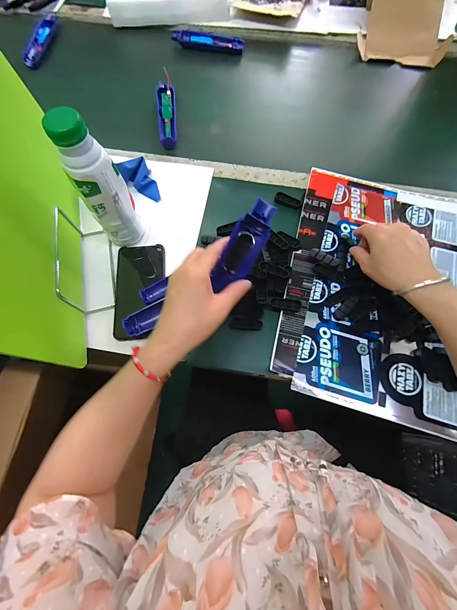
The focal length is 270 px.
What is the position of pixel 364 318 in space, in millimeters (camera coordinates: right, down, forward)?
(205, 20, 405)

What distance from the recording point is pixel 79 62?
68.5 centimetres

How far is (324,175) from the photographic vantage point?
1.597 feet

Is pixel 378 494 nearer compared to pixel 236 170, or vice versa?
pixel 378 494

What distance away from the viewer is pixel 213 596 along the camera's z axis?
0.169 meters

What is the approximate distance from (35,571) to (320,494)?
0.765ft

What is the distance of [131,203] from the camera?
1.315 feet

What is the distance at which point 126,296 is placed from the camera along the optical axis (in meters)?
0.445

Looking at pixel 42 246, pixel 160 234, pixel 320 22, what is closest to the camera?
pixel 42 246

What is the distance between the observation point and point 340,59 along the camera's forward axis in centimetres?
66.0

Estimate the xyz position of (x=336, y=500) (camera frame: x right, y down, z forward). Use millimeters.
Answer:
(90, 164, 225)

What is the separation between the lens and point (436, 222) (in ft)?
1.530

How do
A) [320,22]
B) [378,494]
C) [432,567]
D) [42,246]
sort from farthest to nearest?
[320,22]
[42,246]
[378,494]
[432,567]

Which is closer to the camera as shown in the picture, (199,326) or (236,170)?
(199,326)

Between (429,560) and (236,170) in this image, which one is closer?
(429,560)

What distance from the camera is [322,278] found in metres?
0.433

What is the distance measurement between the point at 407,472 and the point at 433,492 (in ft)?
0.229

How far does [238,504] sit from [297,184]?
1.646ft

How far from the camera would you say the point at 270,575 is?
18.0 centimetres

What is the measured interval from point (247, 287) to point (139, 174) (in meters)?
0.327

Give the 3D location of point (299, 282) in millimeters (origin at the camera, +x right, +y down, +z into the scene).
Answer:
(115, -36, 433)

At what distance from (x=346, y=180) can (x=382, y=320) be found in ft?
0.861

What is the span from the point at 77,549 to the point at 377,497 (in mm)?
252
